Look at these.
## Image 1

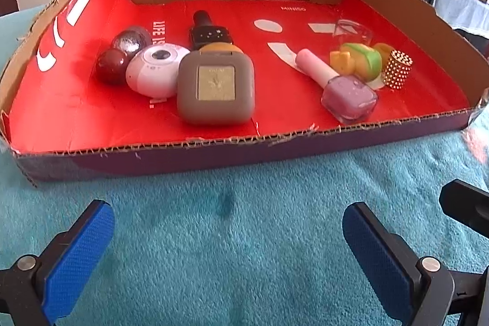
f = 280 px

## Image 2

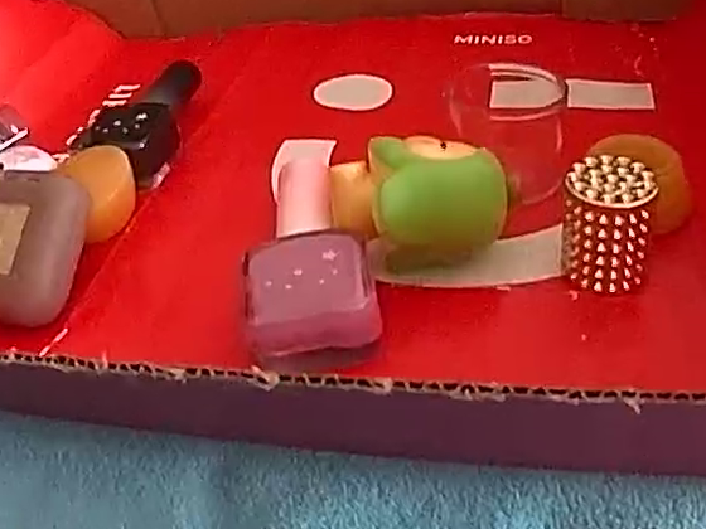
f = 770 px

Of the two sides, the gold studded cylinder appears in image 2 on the right.
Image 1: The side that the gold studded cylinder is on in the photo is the right.
